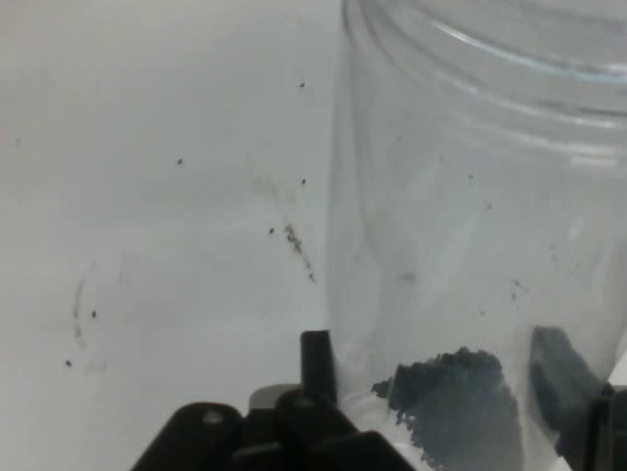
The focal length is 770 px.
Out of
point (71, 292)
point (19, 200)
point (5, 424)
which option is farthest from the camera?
point (19, 200)

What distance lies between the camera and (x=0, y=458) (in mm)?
356

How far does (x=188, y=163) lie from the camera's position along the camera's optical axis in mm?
451

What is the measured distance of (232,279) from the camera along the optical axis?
0.397 m

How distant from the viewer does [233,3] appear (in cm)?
53.1

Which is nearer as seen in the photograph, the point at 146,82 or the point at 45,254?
the point at 45,254

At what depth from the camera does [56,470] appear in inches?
13.73

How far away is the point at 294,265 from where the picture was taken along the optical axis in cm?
39.7

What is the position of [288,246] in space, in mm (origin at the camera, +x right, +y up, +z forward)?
(-13, -6, 405)

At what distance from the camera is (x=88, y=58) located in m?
0.520

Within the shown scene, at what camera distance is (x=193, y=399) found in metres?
0.360

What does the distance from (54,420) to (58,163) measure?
0.169m

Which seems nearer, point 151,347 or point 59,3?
point 151,347

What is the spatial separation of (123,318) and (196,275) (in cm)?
4.2

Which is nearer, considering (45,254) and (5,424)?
(5,424)

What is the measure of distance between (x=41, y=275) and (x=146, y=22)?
0.681 ft

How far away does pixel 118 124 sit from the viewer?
1.571 feet

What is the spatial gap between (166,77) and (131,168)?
7.6 centimetres

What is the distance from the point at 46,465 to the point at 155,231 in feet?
0.437

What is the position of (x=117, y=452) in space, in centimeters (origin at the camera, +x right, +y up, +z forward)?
(-8.8, -9.8, 35.0)

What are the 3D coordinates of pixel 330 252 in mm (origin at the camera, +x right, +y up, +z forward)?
(9, -9, 396)

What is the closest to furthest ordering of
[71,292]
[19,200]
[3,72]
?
[71,292]
[19,200]
[3,72]
